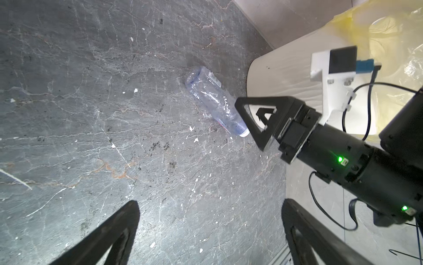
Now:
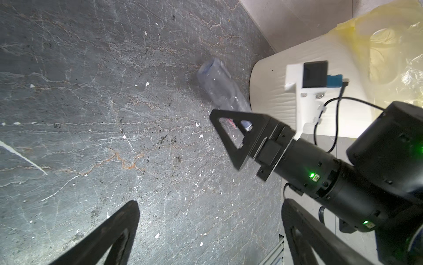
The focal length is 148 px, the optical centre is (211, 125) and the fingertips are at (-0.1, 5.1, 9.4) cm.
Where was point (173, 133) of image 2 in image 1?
[165, 138]
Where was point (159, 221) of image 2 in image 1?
[154, 229]
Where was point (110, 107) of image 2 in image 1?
[96, 116]
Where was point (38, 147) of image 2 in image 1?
[21, 162]
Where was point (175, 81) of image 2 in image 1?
[165, 86]
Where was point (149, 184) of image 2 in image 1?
[142, 193]
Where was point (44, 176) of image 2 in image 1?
[28, 191]
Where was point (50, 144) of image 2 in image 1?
[34, 158]
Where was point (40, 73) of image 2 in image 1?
[21, 87]
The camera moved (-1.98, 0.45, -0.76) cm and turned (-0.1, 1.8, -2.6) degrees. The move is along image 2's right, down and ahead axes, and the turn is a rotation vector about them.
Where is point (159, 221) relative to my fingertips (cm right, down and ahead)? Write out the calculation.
In image 1: (154, 229)
Lens distortion: small
With the camera's turn undone = (154, 229) rotated by (0.1, -1.8, 2.6) degrees = (144, 227)
Shift in x = 144 - 159 = -15 px
Pixels from centre = 144 - 211 = -67 px
Depth = (focal length · move right - pixels from centre · move ahead) / shift = (148 · (-1.98) - (-67) · (-0.76)) / (-15) = (-293.04 - 50.92) / (-15) = -343.96 / (-15) = 22.9 cm
Right of the camera ≈ -8.1 cm
Down from the camera ≈ 13.9 cm
Offset = (right, down, depth) - fingertips = (-8.1, 13.9, 22.9) - (-0.1, 5.1, 9.4) = (-8.0, 8.8, 13.5) cm
Between the fingers? no
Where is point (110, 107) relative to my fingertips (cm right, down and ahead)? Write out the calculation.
In image 1: (96, 116)
Lens distortion: small
With the camera's turn undone = (96, 116) rotated by (0.1, -1.8, 2.6) degrees = (89, 110)
Shift in x = 89 - 110 = -21 px
Pixels from centre = 89 - 211 = -122 px
Depth = (focal length · move right - pixels from centre · move ahead) / shift = (148 · (-1.98) - (-122) · (-0.76)) / (-21) = (-293.04 - 92.72) / (-21) = -385.76 / (-21) = 18.4 cm
Right of the camera = (x - centre x) · depth / focal length = (110 - 211) · 18.4 / 148 = -12.6 cm
Down from the camera = (y - centre y) · depth / focal length = (107 - 125) · 18.4 / 148 = -2.2 cm
Offset = (right, down, depth) - fingertips = (-12.6, -2.2, 18.4) - (-0.1, 5.1, 9.4) = (-12.5, -7.3, 9.0) cm
Between the fingers? no
